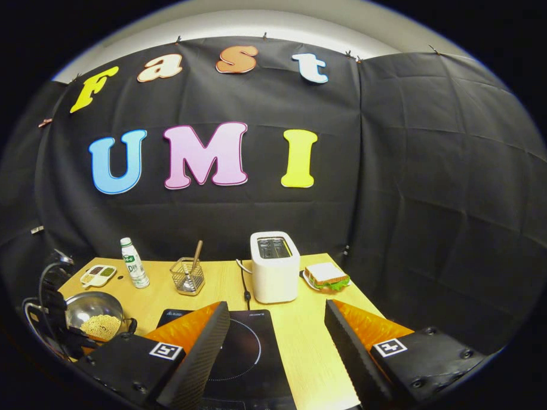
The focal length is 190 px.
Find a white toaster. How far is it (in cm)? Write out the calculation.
Position in the image: (275, 254)
Edge pixels: (252, 268), (299, 265)
Apparent size = √((299 - 252)² + (268 - 265)²) = 47 px
Actual size ≈ 12.1 cm
Distance from the camera = focal length × actual size / apparent size = 190 × 12.1 / 47 = 48.9 cm
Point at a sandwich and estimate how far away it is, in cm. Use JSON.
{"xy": [325, 276], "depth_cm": 55.9}
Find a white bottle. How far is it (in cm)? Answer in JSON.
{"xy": [134, 266], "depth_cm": 50.9}
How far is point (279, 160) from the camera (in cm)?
85.4
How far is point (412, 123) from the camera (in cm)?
65.7
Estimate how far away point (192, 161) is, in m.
0.757
